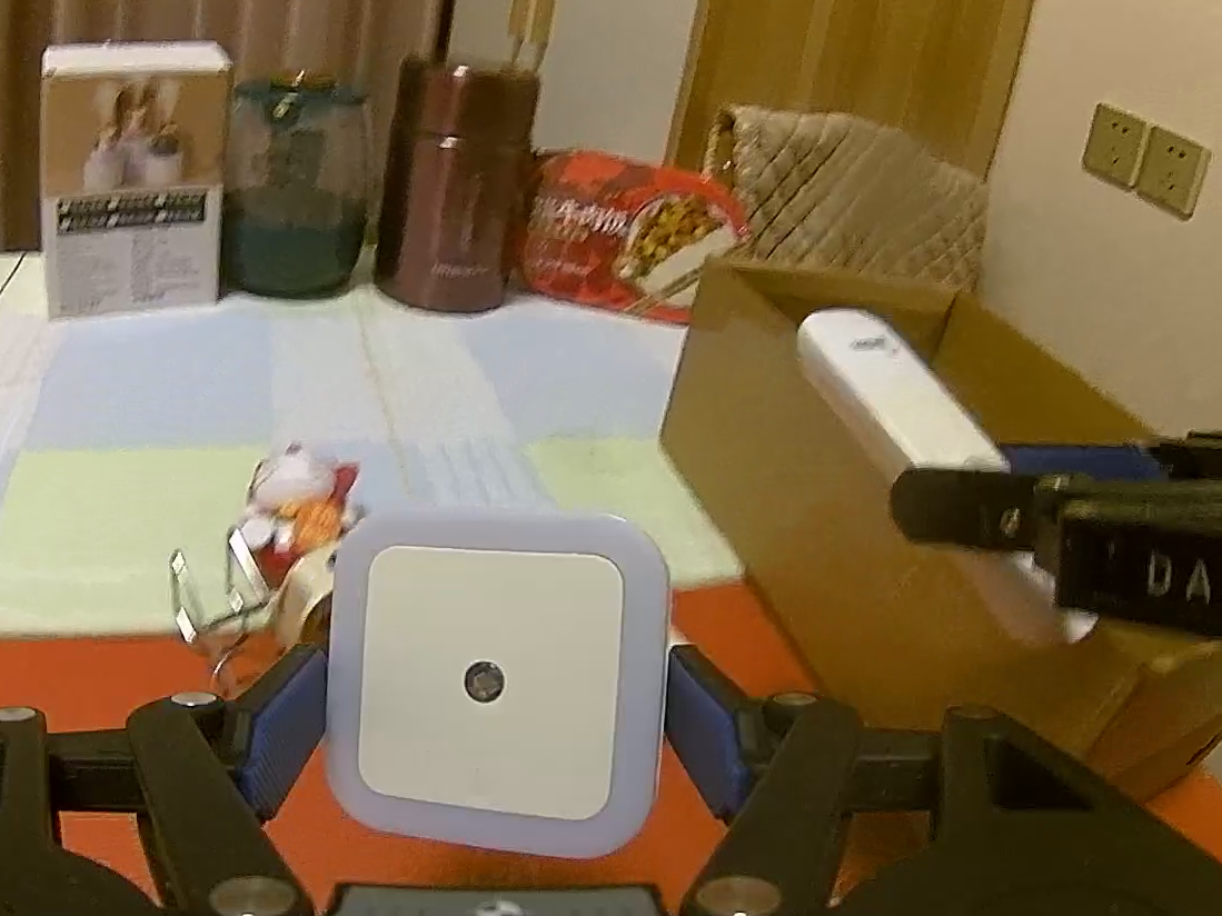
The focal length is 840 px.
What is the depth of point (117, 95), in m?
0.469
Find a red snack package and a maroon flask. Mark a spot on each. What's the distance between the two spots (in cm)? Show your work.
Red snack package: pixel (624, 230), depth ≈ 67.0 cm
Maroon flask: pixel (458, 188), depth ≈ 59.2 cm
Gap across the image ≈ 13.4 cm
Depth gap = 67.0 - 59.2 = 7.8 cm
Total distance = sqrt(gap across the image^2 + depth gap^2) = sqrt(13.4^2 + 7.8^2) = 15.5 cm
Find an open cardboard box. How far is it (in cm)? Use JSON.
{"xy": [841, 465], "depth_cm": 34.0}
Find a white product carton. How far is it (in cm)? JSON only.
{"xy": [133, 181], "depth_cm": 50.9}
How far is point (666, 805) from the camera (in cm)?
29.4
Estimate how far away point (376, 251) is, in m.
0.708
